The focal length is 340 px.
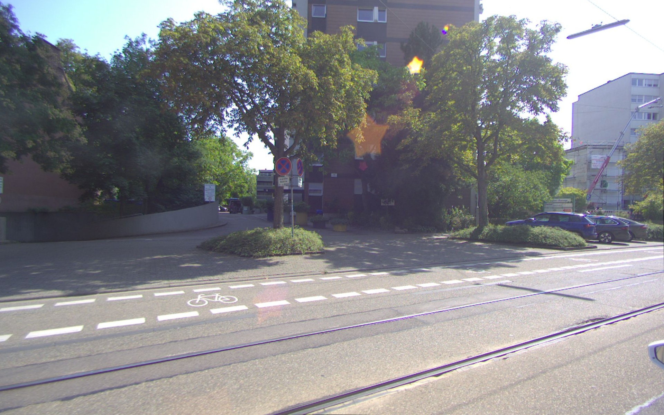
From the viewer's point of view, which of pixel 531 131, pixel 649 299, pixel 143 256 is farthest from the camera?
pixel 531 131

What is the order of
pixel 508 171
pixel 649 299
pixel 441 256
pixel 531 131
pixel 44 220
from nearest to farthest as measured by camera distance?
pixel 649 299 < pixel 441 256 < pixel 531 131 < pixel 508 171 < pixel 44 220

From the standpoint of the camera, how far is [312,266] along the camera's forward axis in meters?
8.98

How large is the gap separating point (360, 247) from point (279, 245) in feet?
11.2

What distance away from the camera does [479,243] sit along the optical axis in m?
15.4

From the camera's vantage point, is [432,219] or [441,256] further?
[432,219]

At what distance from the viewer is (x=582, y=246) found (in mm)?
15394

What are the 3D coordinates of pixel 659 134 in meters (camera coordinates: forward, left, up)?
(31.47, -30.02, 6.72)

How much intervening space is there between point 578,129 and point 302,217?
230 ft

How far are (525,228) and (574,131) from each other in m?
69.8

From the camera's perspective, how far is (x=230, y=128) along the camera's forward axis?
44.8 ft

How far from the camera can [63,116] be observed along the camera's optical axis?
14087 millimetres

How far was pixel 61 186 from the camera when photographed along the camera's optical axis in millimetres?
31084

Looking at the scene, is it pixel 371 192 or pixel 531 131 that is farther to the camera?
pixel 371 192

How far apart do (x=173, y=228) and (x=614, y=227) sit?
2544 cm

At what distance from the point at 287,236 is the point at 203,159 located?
57245 millimetres

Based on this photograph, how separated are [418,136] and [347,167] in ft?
34.8

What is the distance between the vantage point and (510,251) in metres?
13.2

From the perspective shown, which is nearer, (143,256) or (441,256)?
(143,256)

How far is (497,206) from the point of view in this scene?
29.4 m

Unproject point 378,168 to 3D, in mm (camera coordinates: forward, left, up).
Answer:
(20867, -2663, 2409)

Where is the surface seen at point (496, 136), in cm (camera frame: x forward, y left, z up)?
(1826, -868, 380)

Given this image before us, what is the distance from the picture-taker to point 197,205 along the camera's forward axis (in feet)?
75.5
